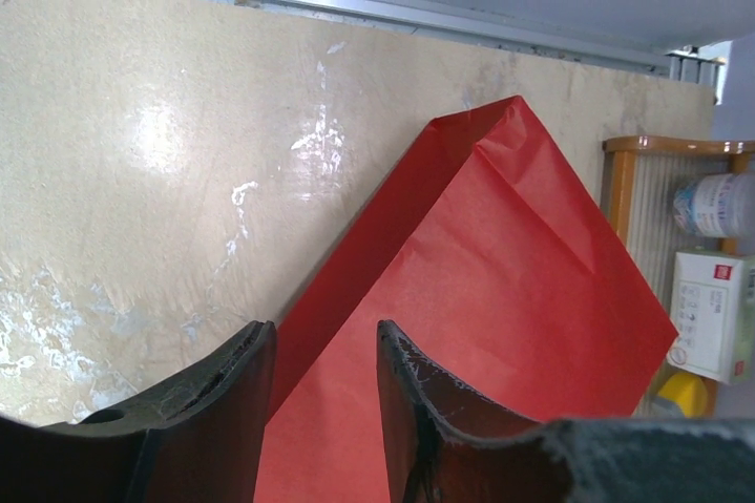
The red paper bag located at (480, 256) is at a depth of 244 millimetres.
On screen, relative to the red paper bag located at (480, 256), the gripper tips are lower.
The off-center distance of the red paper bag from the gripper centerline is 79 millimetres to the right.
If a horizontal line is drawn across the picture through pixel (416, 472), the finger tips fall above it.
